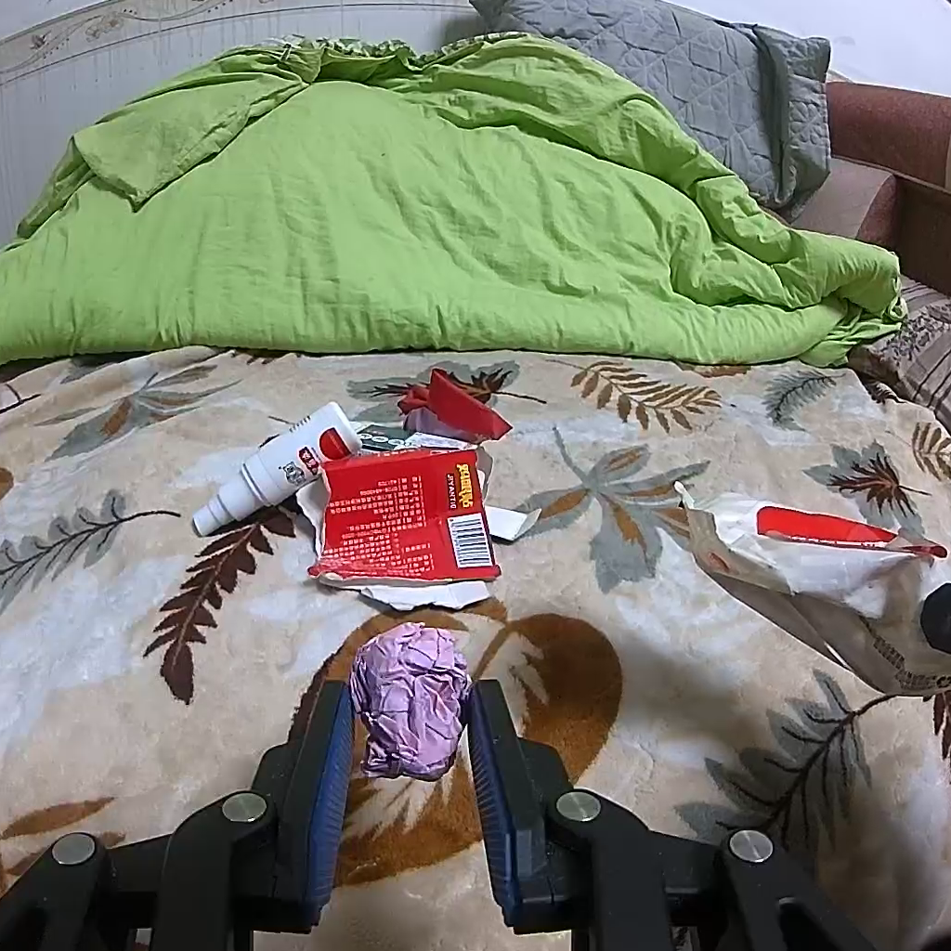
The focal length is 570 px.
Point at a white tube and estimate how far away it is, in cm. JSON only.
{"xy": [293, 457], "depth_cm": 28.2}
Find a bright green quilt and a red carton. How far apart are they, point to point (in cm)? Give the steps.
Bright green quilt: at (489, 193), depth ≈ 56.5 cm
Red carton: at (402, 515), depth ≈ 28.2 cm
Offset in the image plane ≈ 40.7 cm
Depth offset = 56.5 − 28.2 = 28.3 cm
Distance = √(offset in the image plane² + depth offset²) = √(40.7² + 28.3²) = 49.6 cm
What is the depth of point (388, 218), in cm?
54.3
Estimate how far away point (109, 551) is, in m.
0.28
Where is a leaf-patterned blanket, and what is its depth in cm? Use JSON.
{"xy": [9, 650], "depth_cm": 21.7}
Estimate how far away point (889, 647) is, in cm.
12.1
